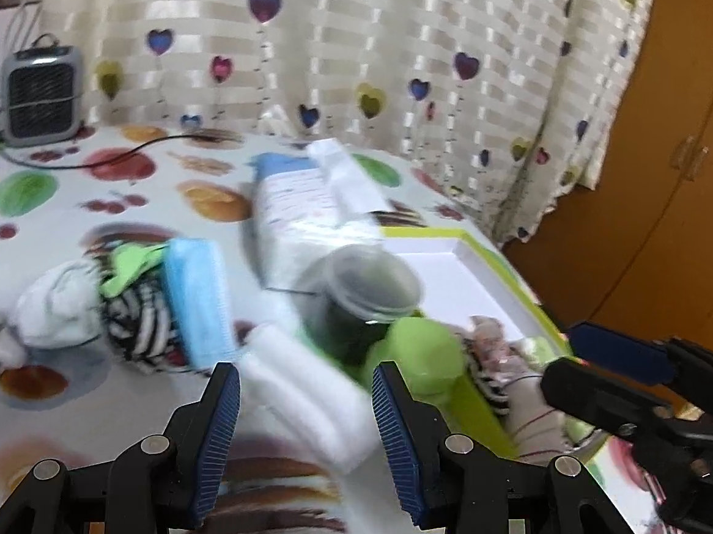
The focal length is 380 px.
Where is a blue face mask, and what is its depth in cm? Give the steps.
Location: (194, 271)
Edge pixels: (189, 239), (207, 369)
Span in pixels = √((207 - 189)² + (369 - 239)²) = 131 px
True span ≈ 8.2 cm
Distance from the camera = focal length × true span / span in pixels = 380 × 8.2 / 131 = 23.8 cm
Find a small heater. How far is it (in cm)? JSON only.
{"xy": [41, 78], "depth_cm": 34.1}
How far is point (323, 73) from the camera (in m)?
0.637
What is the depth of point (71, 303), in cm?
19.0
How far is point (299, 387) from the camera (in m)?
0.215
